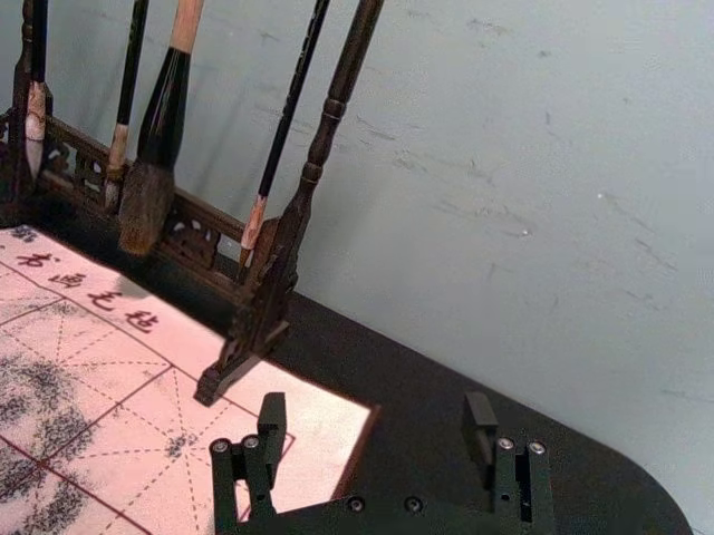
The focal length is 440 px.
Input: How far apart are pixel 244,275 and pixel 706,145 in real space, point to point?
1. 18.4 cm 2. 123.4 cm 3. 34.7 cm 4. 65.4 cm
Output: 3
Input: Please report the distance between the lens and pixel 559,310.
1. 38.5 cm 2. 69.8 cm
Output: 1
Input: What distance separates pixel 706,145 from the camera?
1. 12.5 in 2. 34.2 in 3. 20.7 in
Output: 1
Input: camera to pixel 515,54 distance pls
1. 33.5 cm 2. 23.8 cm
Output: 1
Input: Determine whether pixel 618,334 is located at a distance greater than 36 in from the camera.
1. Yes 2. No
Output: 2
